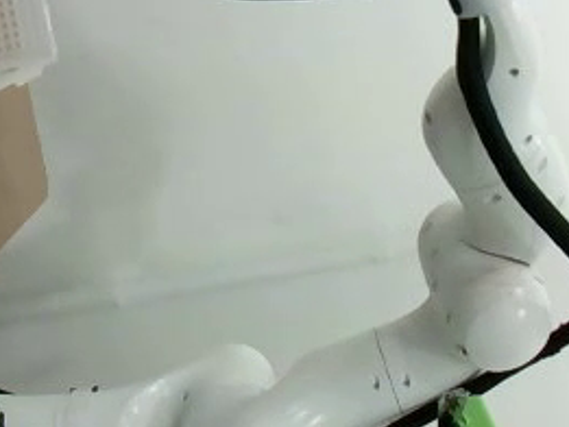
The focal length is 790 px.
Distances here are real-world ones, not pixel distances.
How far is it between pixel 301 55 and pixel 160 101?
29.2 centimetres

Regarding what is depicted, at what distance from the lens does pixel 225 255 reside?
5.455ft

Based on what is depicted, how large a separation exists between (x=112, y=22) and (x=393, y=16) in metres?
0.54

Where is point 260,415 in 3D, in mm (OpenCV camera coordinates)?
(-24, 223, 854)

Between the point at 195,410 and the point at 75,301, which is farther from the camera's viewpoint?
the point at 75,301

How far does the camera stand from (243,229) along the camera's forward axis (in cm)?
163.8

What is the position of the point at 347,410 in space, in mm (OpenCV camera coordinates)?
(71, 213, 838)

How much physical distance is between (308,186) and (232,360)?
2.283ft

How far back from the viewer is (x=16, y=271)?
5.561 ft

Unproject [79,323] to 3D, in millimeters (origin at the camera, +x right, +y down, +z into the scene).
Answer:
(-462, 254, 1745)

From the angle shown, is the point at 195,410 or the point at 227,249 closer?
the point at 195,410

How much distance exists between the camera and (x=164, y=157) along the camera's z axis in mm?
1576

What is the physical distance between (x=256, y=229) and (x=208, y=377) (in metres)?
0.74

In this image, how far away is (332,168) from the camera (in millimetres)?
1576

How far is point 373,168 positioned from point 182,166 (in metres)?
0.39

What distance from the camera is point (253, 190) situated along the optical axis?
1600 mm

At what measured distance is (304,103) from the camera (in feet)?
5.00

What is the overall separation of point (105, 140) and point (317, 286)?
0.54 meters

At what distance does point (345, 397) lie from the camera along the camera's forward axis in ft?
2.75

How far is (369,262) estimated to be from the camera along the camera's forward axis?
165.2 cm
